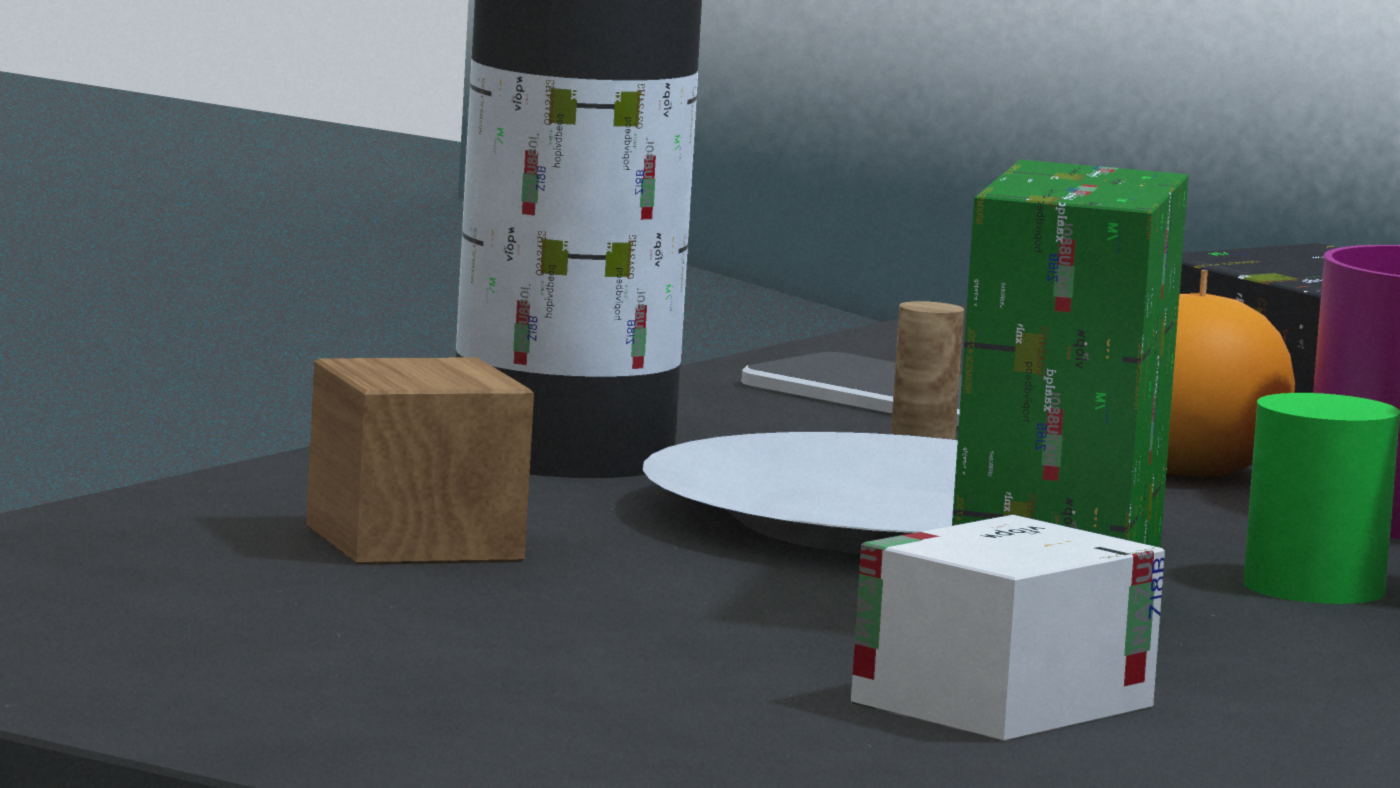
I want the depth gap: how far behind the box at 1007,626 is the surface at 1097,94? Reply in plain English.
I'd say 4.48 m.
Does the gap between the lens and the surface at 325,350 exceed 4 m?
yes
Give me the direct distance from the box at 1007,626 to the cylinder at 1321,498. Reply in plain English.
roughly 0.27 m
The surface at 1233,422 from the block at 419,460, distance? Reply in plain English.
It's about 0.38 m.
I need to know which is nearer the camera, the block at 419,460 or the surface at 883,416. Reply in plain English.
Closer: the block at 419,460
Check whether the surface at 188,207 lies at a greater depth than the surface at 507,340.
yes
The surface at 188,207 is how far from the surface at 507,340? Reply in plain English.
About 4.96 m apart.
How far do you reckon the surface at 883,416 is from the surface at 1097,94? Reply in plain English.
3.95 m or so.
